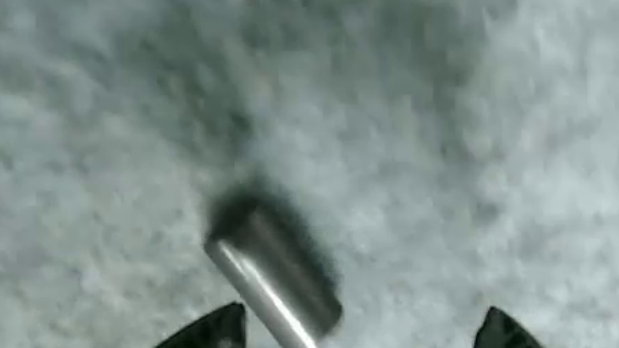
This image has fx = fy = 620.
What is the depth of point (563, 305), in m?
0.16
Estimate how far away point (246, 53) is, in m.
0.14
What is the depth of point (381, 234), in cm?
14.9
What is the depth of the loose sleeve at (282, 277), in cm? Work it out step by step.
Actual span: about 3.9 cm
Edges: (223, 203), (328, 335)
Span in pixels = sqrt((328 - 223)^2 + (335 - 203)^2) = 169 px
Depth = focal length * actual span / span in pixels = 620 * 3.9 / 169 = 14.3 cm
